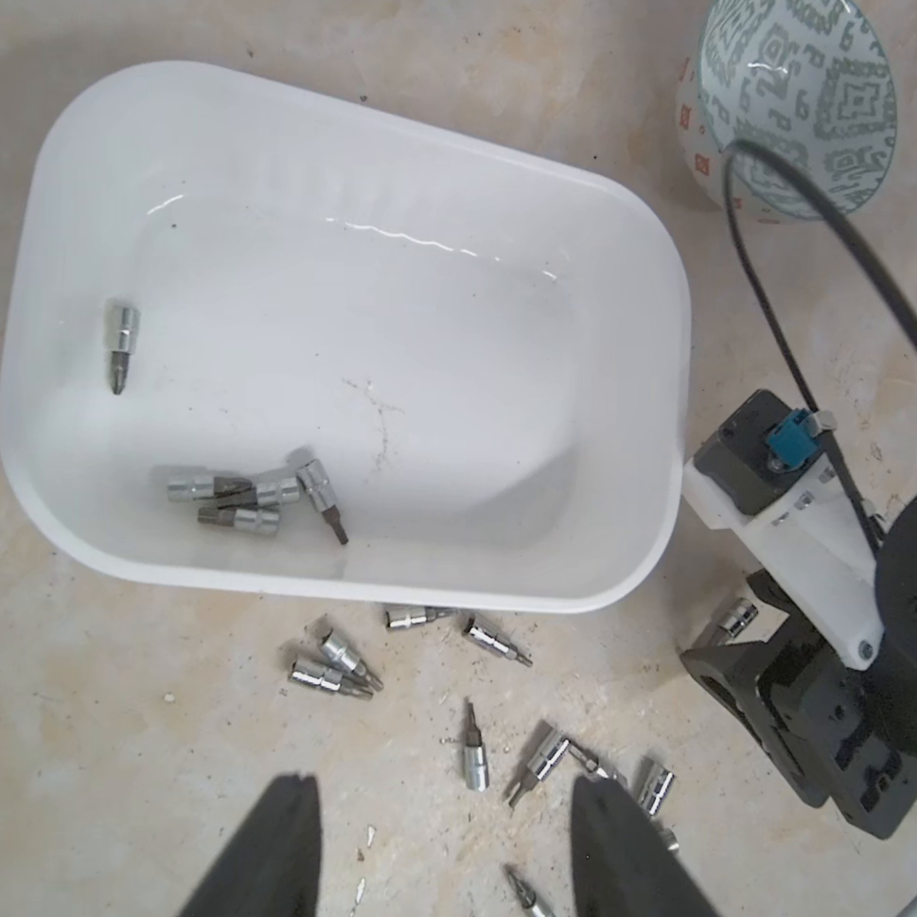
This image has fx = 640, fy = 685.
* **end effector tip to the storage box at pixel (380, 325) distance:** 0.219 m
